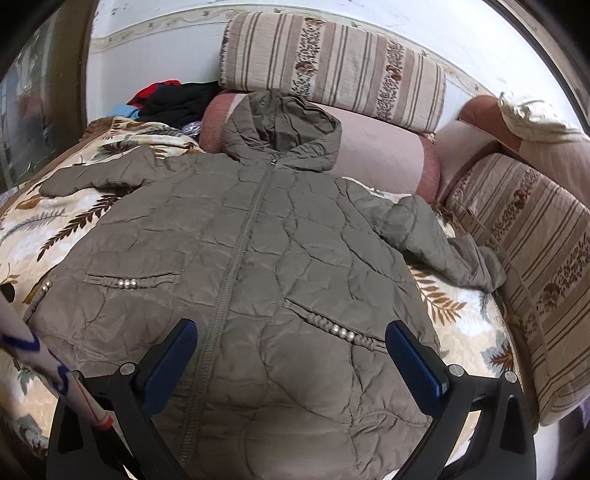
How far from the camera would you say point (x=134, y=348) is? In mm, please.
159 mm.
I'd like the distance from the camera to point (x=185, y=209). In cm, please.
32.4 cm.
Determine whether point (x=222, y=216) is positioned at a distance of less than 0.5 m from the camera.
Yes.
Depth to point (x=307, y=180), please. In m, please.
0.482 m.
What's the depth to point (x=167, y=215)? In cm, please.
30.5 cm.
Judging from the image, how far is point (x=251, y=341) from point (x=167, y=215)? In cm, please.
23.1 cm.
